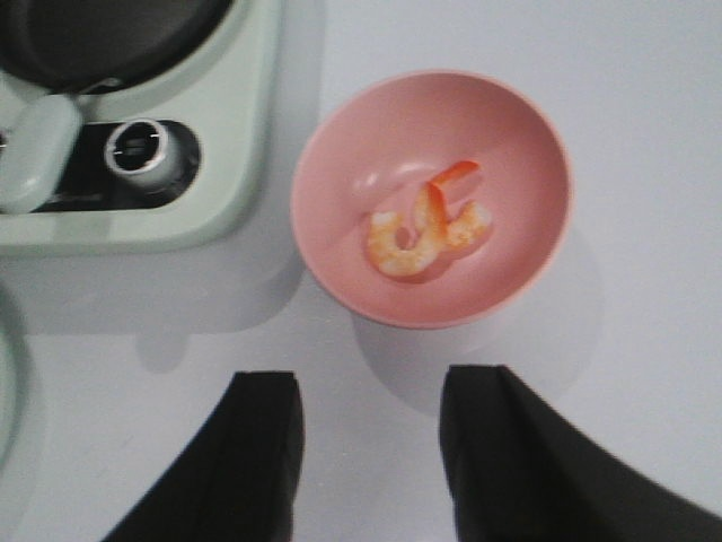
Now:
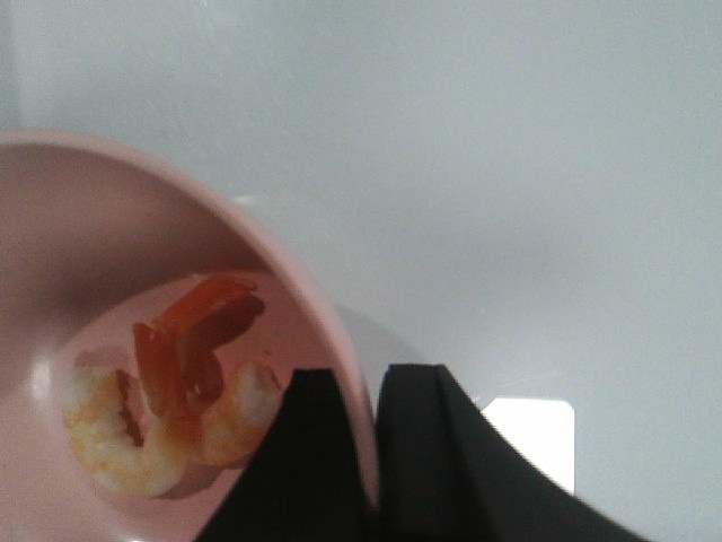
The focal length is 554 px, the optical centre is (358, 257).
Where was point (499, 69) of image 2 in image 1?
[573, 44]
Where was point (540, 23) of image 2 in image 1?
[594, 23]
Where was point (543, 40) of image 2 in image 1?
[595, 31]
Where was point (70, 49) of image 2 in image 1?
[345, 43]
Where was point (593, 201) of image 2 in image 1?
[630, 103]
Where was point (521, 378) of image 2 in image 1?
[597, 195]
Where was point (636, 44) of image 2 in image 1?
[645, 31]
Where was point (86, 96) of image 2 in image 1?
[352, 63]
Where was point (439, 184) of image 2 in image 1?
[544, 96]
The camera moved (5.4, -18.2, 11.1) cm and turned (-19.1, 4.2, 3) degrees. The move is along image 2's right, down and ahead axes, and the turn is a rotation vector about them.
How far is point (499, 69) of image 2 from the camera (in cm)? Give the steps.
Match in image 1: (573, 44)
Lens distortion: small
With the camera's turn undone = (573, 44) rotated by (19.1, -4.2, -3) degrees = (550, -212)
Disparity in y = -212 - 69 = -281 px
Pixels from centre = -212 - 257 = -469 px
Depth = (focal length · move down - pixels from centre · move ahead) / disparity = (554 · (-18.2) - (-469) · 11.1) / (-281) = (-10082.8 - (-5205.9)) / (-281) = -4876.9 / (-281) = 17.4 cm
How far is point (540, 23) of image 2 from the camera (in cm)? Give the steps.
Match in image 1: (594, 23)
Lens distortion: small
With the camera's turn undone = (594, 23) rotated by (19.1, -4.2, -3) degrees = (576, -244)
Disparity in y = -244 - 23 = -267 px
Pixels from centre = -244 - 257 = -501 px
Depth = (focal length · move down - pixels from centre · move ahead) / disparity = (554 · (-18.2) - (-501) · 11.1) / (-267) = (-10082.8 - (-5561.1)) / (-267) = -4521.7 / (-267) = 16.9 cm
